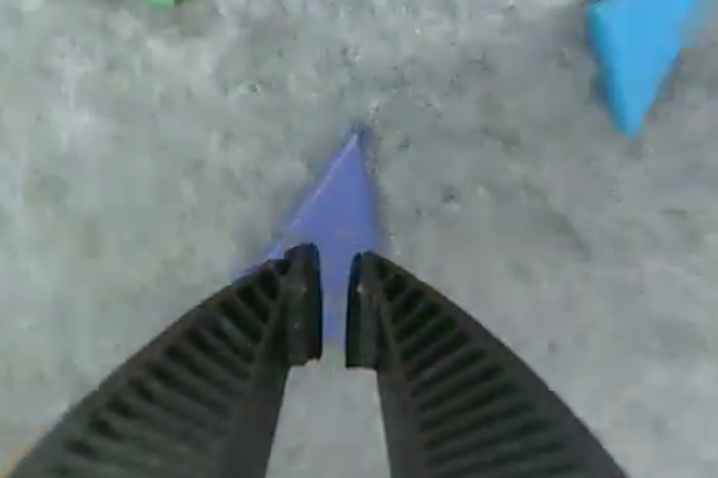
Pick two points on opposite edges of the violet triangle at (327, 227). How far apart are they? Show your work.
Real span ≈ 2.4 cm
Opposite edges: (290, 214), (377, 245)
Span in the image = √((377 - 290)² + (245 - 214)²) = 92 px
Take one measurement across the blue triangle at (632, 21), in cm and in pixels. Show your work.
Real span ≈ 2.5 cm
Opposite edges: (595, 0), (679, 49)
Span in the image = √((679 - 595)² + (49 - 0)²) = 97 px
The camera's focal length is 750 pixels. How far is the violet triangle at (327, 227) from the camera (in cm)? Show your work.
Depth = focal length · real span / span in the image = 750 · 2.4 / 92 = 19.6 cm
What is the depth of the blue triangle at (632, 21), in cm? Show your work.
Depth = focal length · real span / span in the image = 750 · 2.5 / 97 = 19.3 cm
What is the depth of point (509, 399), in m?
0.093
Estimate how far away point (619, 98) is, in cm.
19.1
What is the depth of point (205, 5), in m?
0.173
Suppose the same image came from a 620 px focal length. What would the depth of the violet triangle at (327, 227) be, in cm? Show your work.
Depth = focal length · real span / span in the image = 620 · 2.4 / 92 = 16.2 cm
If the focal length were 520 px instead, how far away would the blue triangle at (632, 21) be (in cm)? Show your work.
Depth = focal length · real span / span in the image = 520 · 2.5 / 97 = 13.4 cm
